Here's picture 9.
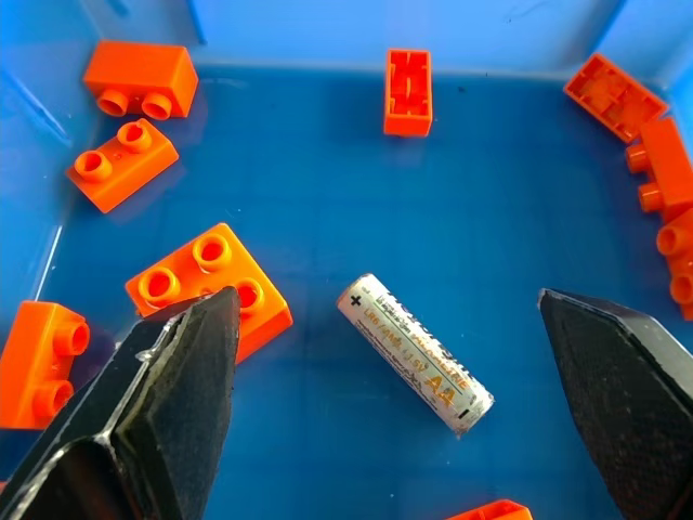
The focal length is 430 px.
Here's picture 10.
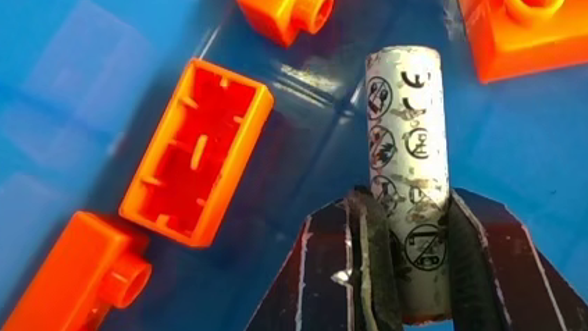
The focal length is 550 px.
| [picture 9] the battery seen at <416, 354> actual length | 1.9in |
